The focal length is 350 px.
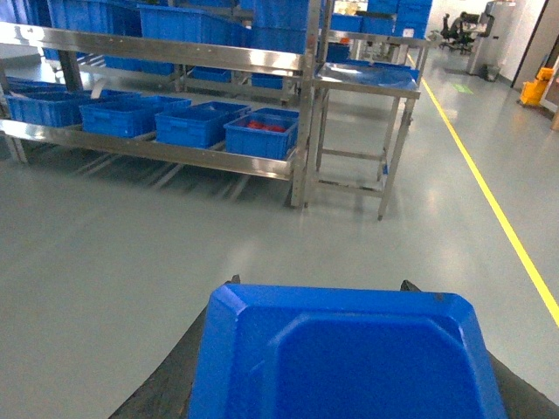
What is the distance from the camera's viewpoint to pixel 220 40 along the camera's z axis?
1969 mm

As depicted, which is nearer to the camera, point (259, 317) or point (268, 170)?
point (259, 317)

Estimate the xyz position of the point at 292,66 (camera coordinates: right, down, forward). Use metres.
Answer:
(0.022, -0.716, 1.658)

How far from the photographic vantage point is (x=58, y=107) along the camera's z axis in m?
2.069

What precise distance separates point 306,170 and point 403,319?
6.864ft

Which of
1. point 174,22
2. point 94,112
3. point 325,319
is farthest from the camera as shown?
point 94,112

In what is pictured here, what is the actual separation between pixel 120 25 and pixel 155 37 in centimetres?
21.0

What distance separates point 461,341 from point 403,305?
0.036 ft

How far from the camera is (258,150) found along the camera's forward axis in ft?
6.443

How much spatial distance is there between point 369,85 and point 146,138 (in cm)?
131.0

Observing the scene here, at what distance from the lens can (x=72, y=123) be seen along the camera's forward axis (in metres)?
2.178

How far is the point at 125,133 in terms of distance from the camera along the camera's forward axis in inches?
80.47

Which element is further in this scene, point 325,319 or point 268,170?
point 268,170

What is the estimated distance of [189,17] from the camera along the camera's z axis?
170.2 centimetres

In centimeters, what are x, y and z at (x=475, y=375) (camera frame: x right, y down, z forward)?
(3.2, 2.7, 5.9)

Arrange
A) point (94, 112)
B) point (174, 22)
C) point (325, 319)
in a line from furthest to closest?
point (94, 112) → point (174, 22) → point (325, 319)

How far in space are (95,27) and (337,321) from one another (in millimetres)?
2185

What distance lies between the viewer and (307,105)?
184.0cm

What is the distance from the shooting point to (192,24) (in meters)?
1.713

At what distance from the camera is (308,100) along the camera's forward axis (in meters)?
1.834

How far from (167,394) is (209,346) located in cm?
1.1

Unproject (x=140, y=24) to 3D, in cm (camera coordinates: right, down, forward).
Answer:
(-82.1, -108.3, 195.7)

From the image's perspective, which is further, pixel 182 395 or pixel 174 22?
pixel 174 22
